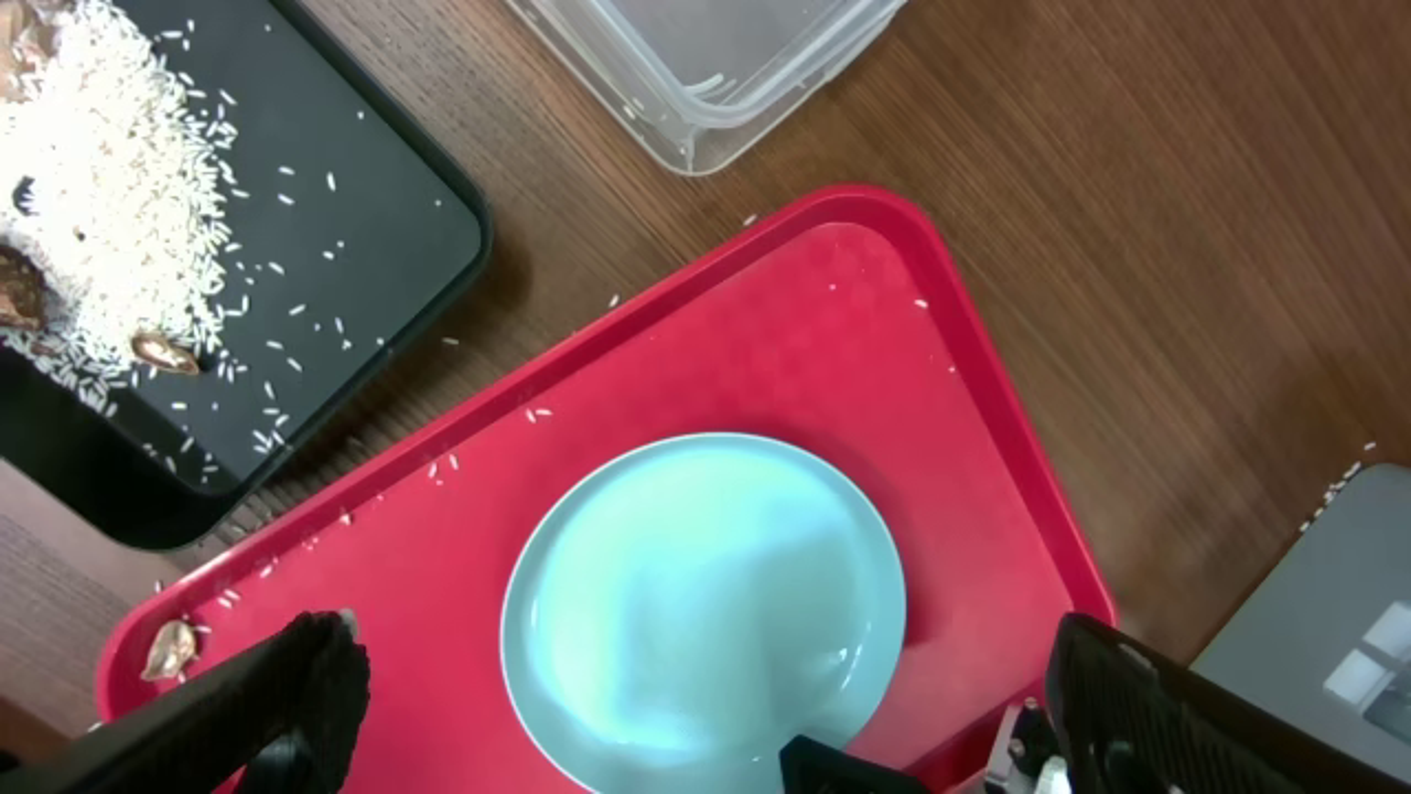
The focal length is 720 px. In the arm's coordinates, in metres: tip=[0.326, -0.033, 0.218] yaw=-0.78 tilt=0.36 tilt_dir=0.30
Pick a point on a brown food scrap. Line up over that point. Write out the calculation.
Brown food scrap: at (170, 647)
Spot straight below the gripper: (616, 402)
Error right in the image: about -0.191 m
Error up in the image: about -0.104 m
Image right, in the arm's axes = (cos(yaw), sin(yaw)) = (cos(-0.78), sin(-0.78)) = (0.711, -0.703)
Image up, in the arm's axes = (-sin(yaw), cos(yaw)) = (0.703, 0.711)
Move = error right * image right + error up * image up = -0.191 * (0.711, -0.703) + (-0.104) * (0.703, 0.711) = (-0.209, 0.060) m
Goal = tip + move = (0.326, -0.033) + (-0.209, 0.060) = (0.117, 0.027) m
Distance to move = sqrt((-0.209)^2 + 0.060^2) = 0.217 m
Lined up to begin with (within 0.02 m)? 0.217 >= 0.02, so no
